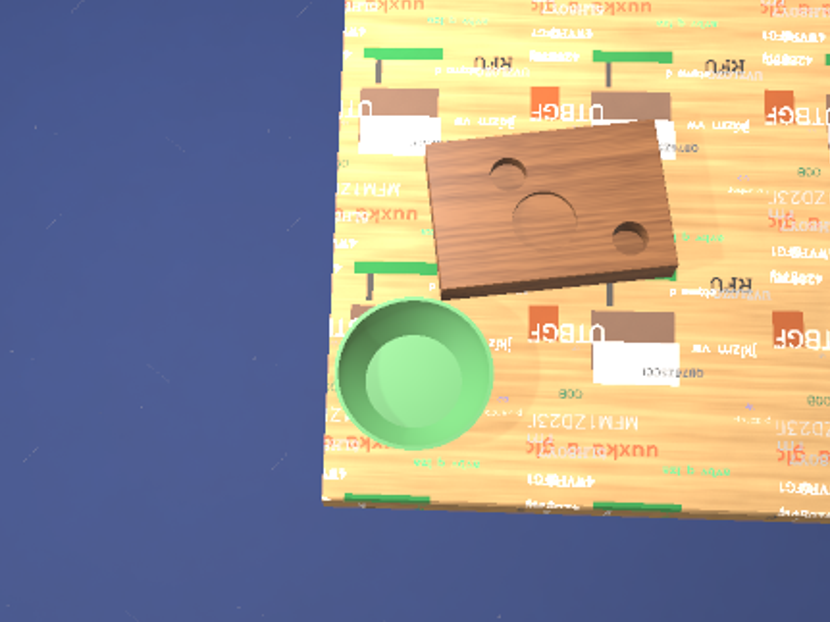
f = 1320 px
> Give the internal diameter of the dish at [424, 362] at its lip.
~10.9 cm.
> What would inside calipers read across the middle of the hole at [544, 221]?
~4.8 cm.
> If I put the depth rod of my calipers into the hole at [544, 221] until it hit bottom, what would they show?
~0.5 cm.
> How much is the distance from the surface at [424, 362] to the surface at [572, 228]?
~14.8 cm.
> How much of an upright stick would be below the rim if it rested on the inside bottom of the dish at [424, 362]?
~2.4 cm.
